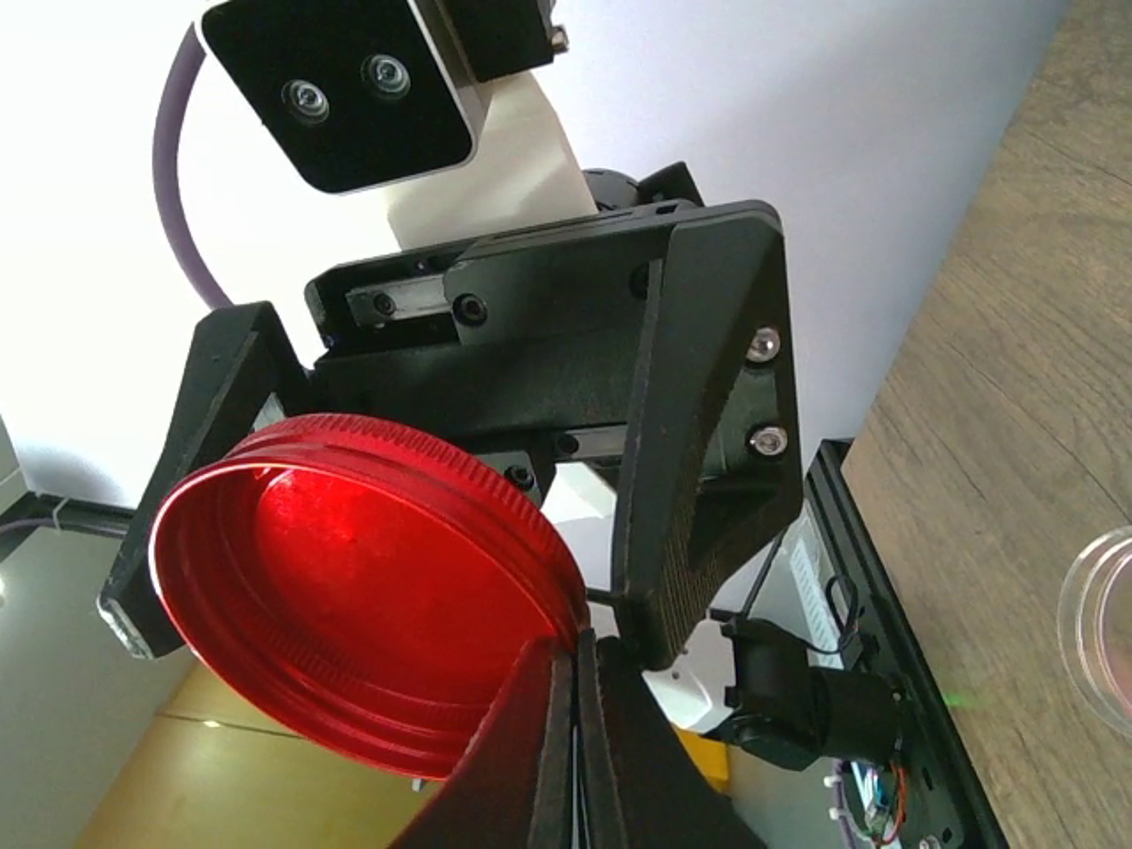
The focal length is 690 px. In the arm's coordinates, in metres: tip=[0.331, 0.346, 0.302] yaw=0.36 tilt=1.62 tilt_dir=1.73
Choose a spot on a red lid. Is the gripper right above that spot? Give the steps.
Red lid: at (356, 573)
Where the gripper would land: right of the image
Gap right in the image ~ -0.004 m
Gap up in the image ~ 0.021 m
Image right, in the arm's axes = (cos(yaw), sin(yaw)) = (cos(0.36), sin(0.36)) = (0.936, 0.352)
Image up, in the arm's axes = (-sin(yaw), cos(yaw)) = (-0.352, 0.936)
Move = gap right * image right + gap up * image up = -0.004 * (0.936, 0.352) + 0.021 * (-0.352, 0.936) = (-0.011, 0.018) m
Goal = tip + move = (0.331, 0.346) + (-0.011, 0.018) = (0.320, 0.364) m
Distance to move = sqrt((-0.011)**2 + 0.018**2) = 0.021 m
Lined up (within 0.02 m)? 0.021 >= 0.02, so no
